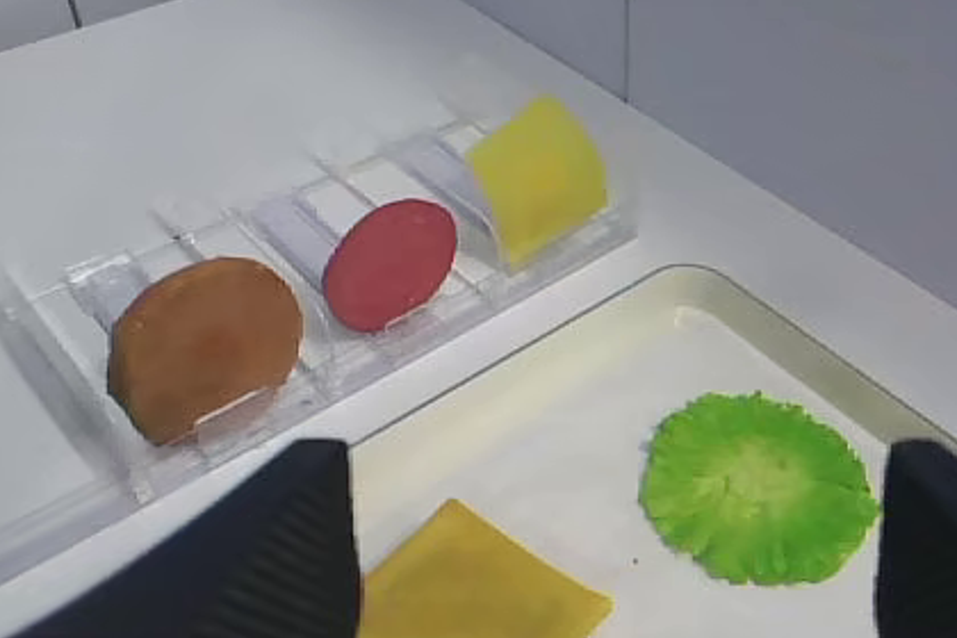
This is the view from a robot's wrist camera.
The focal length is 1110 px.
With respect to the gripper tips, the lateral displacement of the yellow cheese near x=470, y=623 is 6 centimetres to the left.
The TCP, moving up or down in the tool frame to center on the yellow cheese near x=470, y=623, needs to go 23 centimetres down.
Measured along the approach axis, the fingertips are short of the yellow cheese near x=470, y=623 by 26 centimetres.
